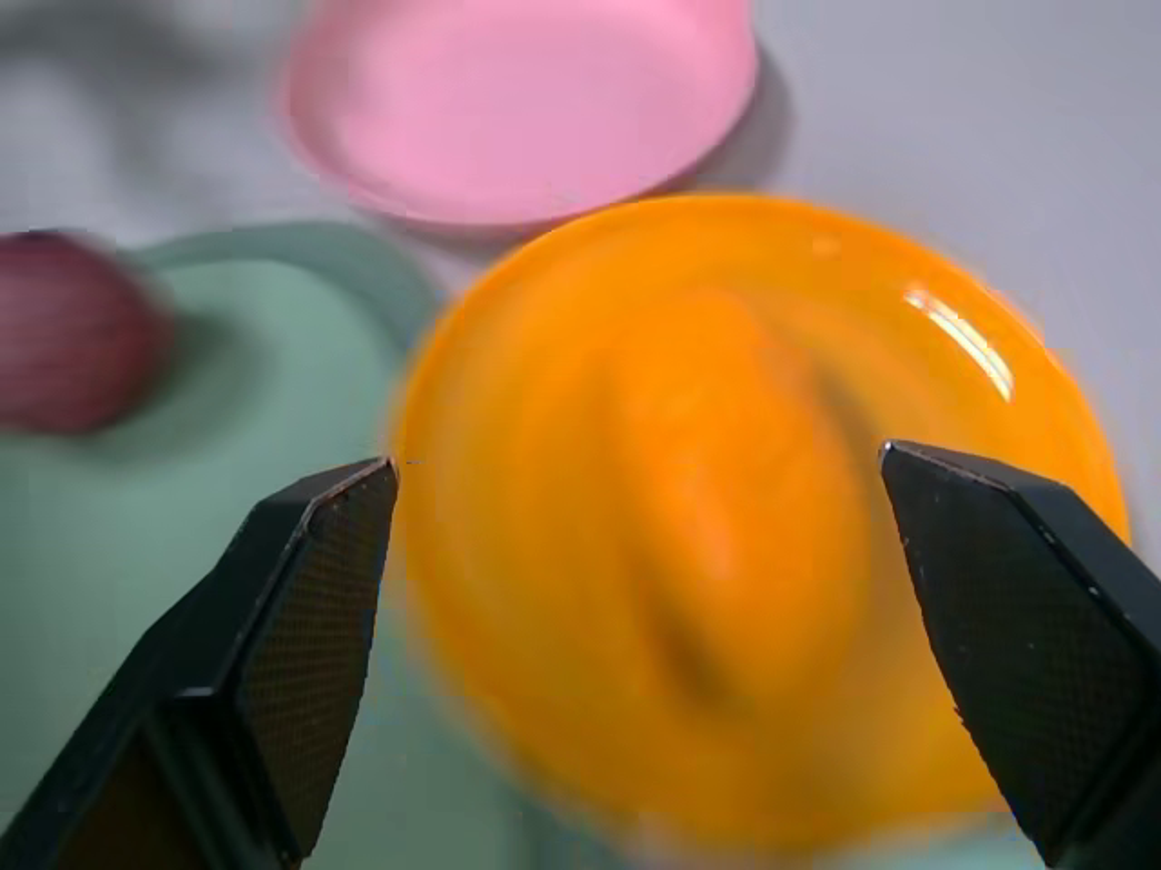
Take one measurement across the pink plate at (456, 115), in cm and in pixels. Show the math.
Physical span ~ 18.7 cm
Opposite edges: (285, 115), (741, 115)
Apparent span = 741 - 285 = 456 px
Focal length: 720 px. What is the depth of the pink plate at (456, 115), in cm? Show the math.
Distance = focal length * physical span / apparent span = 720 * 18.7 / 456 = 29.5 cm
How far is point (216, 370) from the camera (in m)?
0.242
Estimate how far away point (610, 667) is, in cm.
17.6
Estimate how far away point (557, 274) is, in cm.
24.0
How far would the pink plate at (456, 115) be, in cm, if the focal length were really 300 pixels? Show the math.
Distance = focal length * physical span / apparent span = 300 * 18.7 / 456 = 12.3 cm
